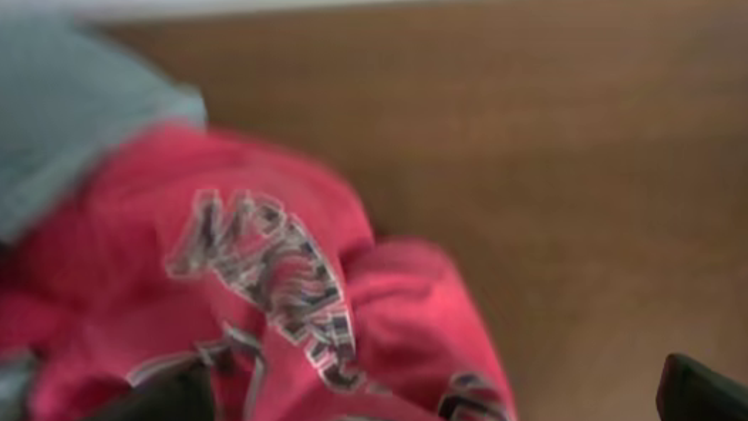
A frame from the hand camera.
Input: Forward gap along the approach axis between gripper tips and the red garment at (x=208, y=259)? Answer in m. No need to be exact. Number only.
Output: 0.12
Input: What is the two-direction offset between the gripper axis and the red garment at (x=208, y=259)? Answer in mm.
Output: 109 left and 41 down
